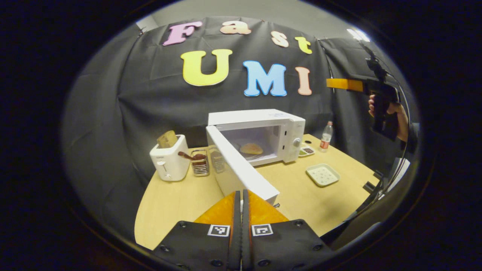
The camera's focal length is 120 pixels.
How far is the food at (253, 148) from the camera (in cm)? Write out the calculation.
Actual size ≈ 12.3 cm
Opposite edges: (240, 148), (262, 149)
Size in pixels = √((262 - 240)² + (149 - 148)²) = 22 px
Depth = focal length · actual size / size in pixels = 120 · 12.3 / 22 = 67.1 cm
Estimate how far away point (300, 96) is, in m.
0.899
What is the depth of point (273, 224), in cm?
6.3
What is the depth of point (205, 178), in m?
0.523
